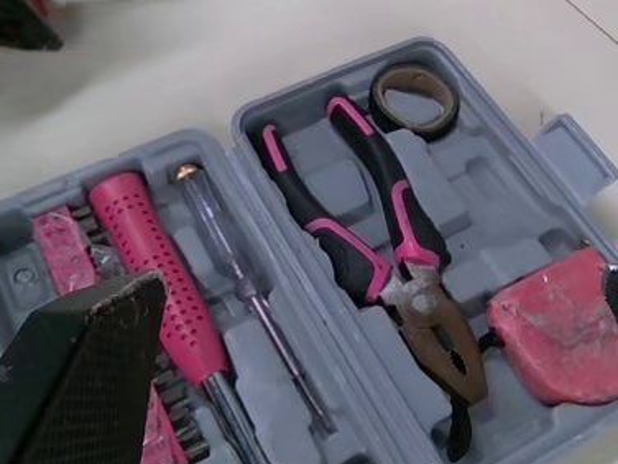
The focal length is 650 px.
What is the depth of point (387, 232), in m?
0.283
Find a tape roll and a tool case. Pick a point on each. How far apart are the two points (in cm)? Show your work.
Tape roll: at (406, 81), depth ~ 32.5 cm
Tool case: at (505, 196), depth ~ 29.5 cm
Offset in the image plane ~ 7.3 cm
Depth offset = 32.5 - 29.5 = 3.0 cm
Total distance = sqrt(offset in the image plane**2 + depth offset**2) = sqrt(7.3**2 + 3.0**2) = 7.9 cm
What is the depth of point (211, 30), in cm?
34.8
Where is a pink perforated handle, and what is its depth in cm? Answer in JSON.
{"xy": [122, 204], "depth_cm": 27.5}
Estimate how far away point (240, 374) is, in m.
0.249
